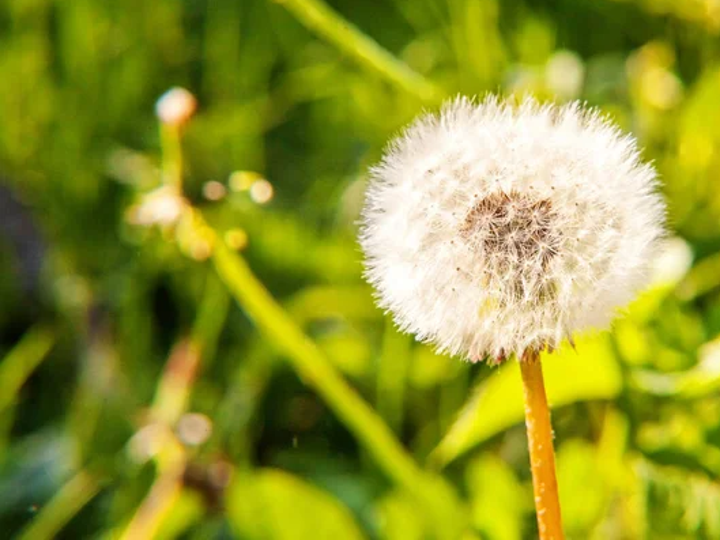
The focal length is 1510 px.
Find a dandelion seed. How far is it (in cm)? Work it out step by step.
Location: (508, 225)
Edge pixels: (364, 252), (660, 200)
Size in the image = sqrt((660 - 364)^2 + (252 - 200)^2) = 301 px
Actual size ≈ 4.5 cm
Depth = focal length * actual size / size in the image = 1510 * 4.5 / 301 = 22.6 cm
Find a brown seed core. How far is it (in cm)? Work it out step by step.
Location: (512, 231)
Edge pixels: (467, 215), (554, 246)
Size in the image = sqrt((554 - 467)^2 + (246 - 215)^2) = 92 px
Actual size ≈ 1.4 cm
Depth = focal length * actual size / size in the image = 1510 * 1.4 / 92 = 23.0 cm
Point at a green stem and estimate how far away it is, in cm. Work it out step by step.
Location: (338, 395)
Edge pixels: (202, 223), (460, 536)
Size in the image = sqrt((460 - 202)^2 + (536 - 223)^2) = 406 px
Actual size ≈ 8.1 cm
Depth = focal length * actual size / size in the image = 1510 * 8.1 / 406 = 30.1 cm
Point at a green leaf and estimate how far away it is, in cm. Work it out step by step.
Location: (508, 393)
Edge pixels: (432, 454), (611, 355)
Size in the image = sqrt((611 - 432)^2 + (454 - 355)^2) = 205 px
Actual size ≈ 3.9 cm
Depth = focal length * actual size / size in the image = 1510 * 3.9 / 205 = 28.7 cm
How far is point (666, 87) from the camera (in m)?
0.40
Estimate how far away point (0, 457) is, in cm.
40.6
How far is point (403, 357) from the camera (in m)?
0.38
